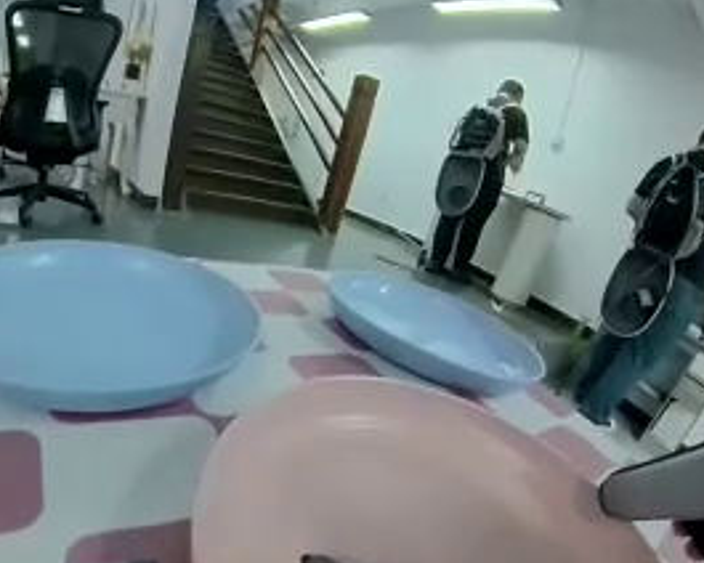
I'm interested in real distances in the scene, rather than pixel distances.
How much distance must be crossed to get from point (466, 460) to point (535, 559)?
0.239 feet

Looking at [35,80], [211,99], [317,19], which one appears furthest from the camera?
[317,19]

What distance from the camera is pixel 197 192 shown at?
8.957 ft

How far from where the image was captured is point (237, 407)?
0.233m

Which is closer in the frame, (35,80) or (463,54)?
(35,80)

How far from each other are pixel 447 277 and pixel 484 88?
1.924m

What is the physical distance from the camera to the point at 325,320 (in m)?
0.428

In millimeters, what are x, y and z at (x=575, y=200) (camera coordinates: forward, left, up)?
(3233, -1764, 665)

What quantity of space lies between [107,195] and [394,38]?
3689mm

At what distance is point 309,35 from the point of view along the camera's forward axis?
561.2cm

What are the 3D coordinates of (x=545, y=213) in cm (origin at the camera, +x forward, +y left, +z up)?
(296.4, -138.5, 50.0)

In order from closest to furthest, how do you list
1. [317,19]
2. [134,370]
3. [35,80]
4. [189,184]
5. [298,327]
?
[134,370]
[298,327]
[35,80]
[189,184]
[317,19]

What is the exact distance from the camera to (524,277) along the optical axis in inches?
120.57

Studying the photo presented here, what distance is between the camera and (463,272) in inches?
140.99

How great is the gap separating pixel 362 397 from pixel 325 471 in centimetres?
5.8

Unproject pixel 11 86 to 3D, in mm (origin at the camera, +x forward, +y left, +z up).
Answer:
(1308, 1381, 959)

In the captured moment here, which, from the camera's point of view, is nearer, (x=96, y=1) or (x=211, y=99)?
(x=96, y=1)

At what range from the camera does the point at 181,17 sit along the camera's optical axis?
7.383 feet

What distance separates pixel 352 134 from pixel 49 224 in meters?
2.310

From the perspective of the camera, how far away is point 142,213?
88.43 inches

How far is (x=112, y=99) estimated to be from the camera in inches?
96.01

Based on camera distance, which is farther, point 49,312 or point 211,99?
point 211,99

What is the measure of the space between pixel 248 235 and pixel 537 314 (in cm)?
222.9
